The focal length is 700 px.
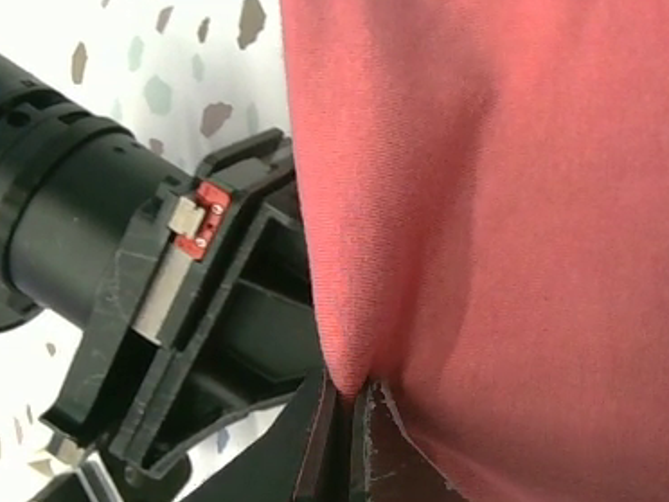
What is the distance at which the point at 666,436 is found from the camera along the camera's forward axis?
0.478ft

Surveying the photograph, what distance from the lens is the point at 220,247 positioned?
172 mm

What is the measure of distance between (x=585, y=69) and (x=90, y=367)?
14.4 centimetres

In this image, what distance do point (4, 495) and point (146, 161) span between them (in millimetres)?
336

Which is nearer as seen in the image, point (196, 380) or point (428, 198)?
point (428, 198)

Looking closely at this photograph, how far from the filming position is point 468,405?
153 mm

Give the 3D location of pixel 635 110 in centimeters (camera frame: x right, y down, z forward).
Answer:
(6.7, -3.1, 15.1)

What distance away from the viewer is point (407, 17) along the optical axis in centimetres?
15.7

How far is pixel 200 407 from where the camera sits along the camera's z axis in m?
0.201

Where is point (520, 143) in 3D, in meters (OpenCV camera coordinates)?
(0.043, -0.025, 0.158)

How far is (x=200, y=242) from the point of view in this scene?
0.565 ft

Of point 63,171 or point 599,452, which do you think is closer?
point 599,452

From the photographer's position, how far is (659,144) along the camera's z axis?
0.490 feet

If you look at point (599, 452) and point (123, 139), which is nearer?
point (599, 452)

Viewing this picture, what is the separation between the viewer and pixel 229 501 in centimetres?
8.3

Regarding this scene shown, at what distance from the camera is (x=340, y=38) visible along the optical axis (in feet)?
0.496

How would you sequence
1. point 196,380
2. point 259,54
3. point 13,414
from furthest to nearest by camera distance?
point 13,414 → point 259,54 → point 196,380

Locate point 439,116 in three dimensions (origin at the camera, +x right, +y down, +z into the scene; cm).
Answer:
(2.3, -2.9, 15.3)

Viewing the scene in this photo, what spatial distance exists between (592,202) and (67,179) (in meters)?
0.137

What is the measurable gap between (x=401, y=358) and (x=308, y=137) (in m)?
0.051

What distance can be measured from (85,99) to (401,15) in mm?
238

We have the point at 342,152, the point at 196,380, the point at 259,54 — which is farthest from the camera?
the point at 259,54
